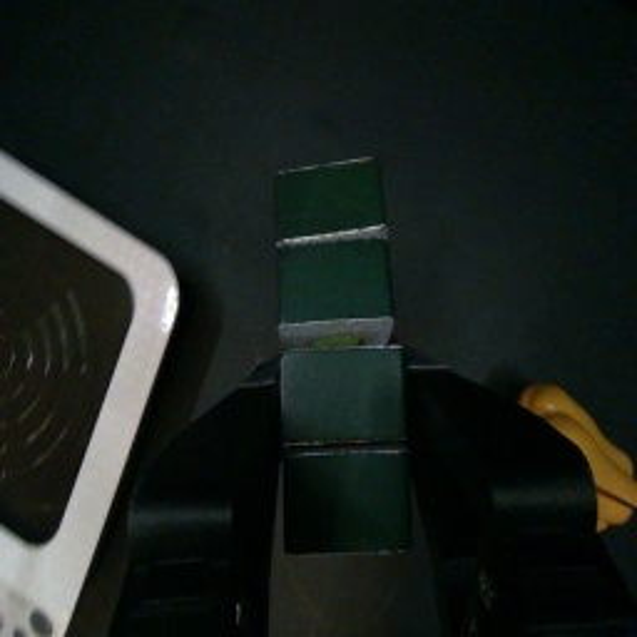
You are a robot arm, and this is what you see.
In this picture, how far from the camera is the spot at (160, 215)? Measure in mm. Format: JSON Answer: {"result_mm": 222}
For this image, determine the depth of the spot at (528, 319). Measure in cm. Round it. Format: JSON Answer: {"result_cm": 21}
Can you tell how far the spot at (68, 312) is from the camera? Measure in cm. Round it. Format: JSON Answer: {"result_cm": 18}
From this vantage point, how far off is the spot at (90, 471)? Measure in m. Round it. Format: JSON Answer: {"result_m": 0.18}
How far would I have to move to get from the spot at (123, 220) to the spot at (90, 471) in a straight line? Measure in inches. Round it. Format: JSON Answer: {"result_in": 4}
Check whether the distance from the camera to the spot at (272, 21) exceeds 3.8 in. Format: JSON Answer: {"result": true}
